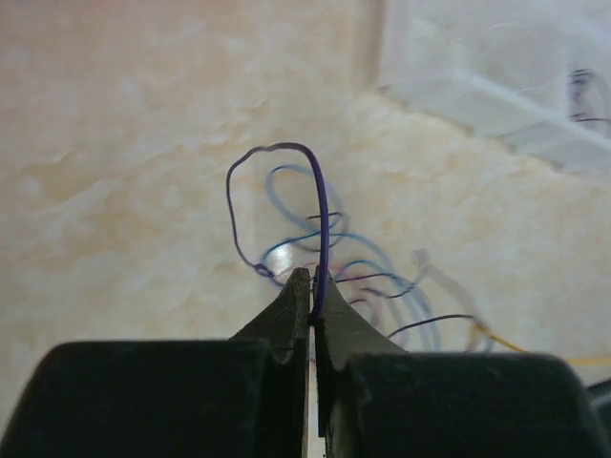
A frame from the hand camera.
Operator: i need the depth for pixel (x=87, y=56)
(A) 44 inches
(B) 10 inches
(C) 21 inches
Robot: B
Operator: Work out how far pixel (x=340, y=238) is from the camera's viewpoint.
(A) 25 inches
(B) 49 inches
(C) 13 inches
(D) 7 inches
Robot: C
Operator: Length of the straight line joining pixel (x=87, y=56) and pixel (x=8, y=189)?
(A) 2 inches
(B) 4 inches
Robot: B
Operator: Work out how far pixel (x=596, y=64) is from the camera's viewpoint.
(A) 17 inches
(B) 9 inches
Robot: A
